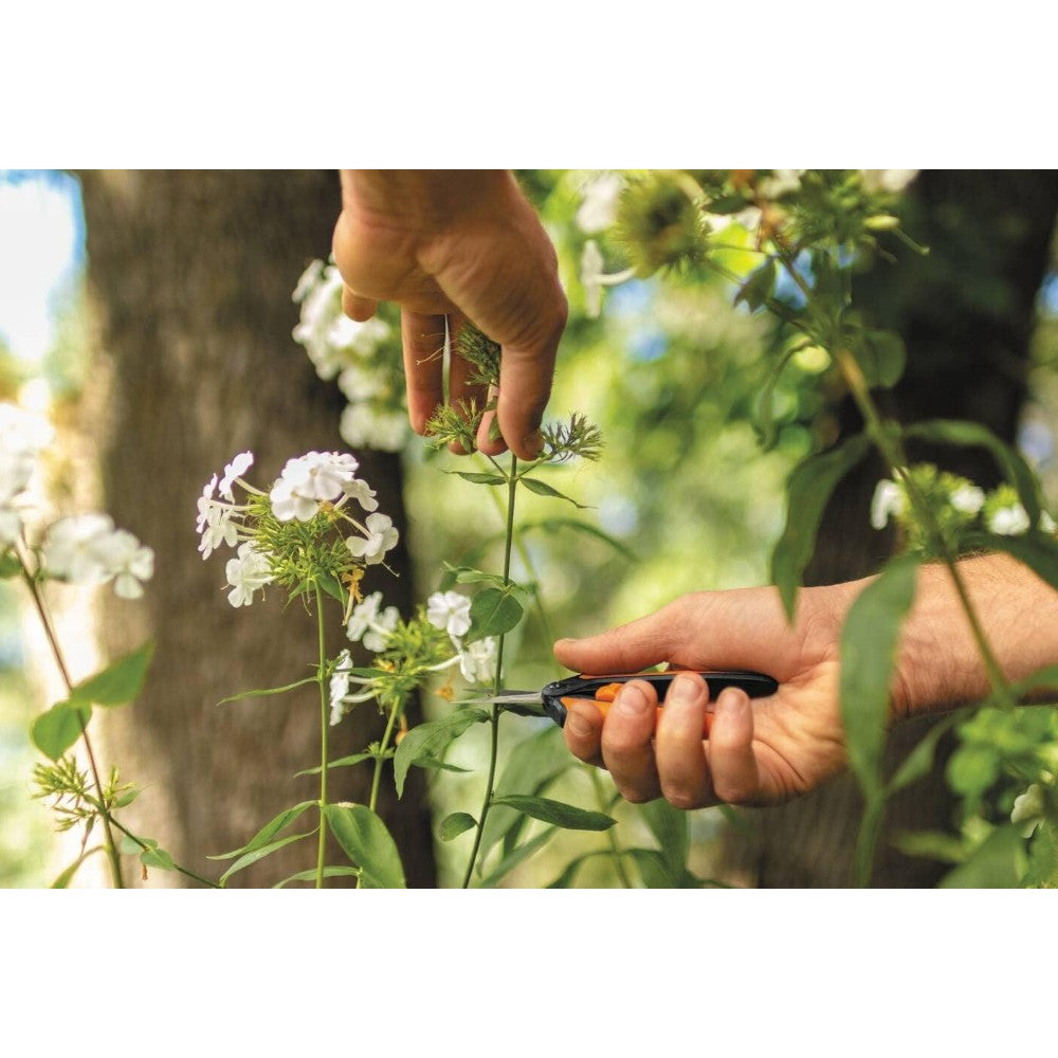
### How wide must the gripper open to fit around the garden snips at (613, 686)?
0.9 inches

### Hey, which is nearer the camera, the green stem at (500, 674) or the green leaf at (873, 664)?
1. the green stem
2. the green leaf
2.

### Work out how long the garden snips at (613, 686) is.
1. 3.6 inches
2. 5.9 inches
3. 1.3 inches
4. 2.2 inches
2.

